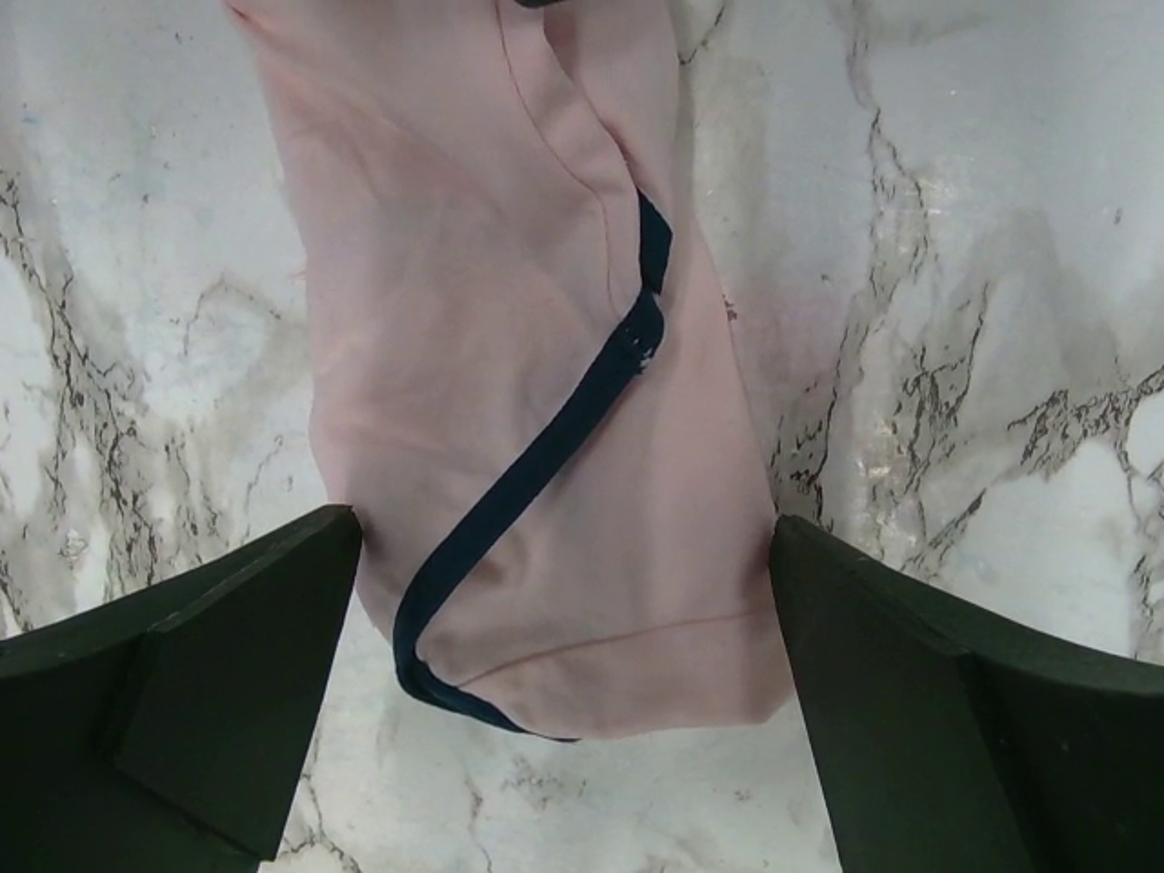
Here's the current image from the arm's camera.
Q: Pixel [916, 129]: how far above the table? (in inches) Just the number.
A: 0.0
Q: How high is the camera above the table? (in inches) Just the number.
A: 6.3
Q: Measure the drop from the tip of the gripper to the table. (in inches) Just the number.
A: 0.8
